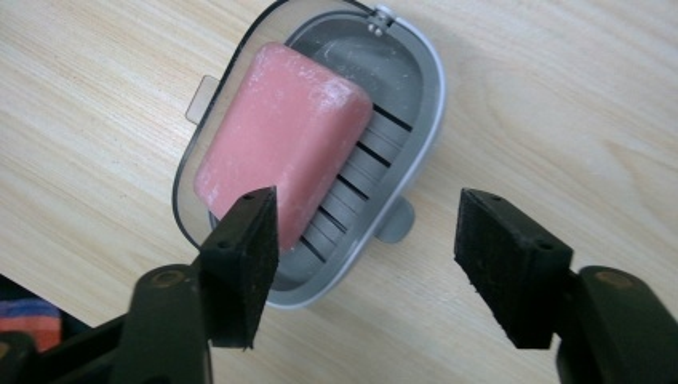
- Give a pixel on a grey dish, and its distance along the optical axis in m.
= [416, 103], 0.149 meters
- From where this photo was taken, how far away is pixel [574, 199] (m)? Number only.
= 0.182
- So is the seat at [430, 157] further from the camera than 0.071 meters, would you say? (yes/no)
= No seat in view.
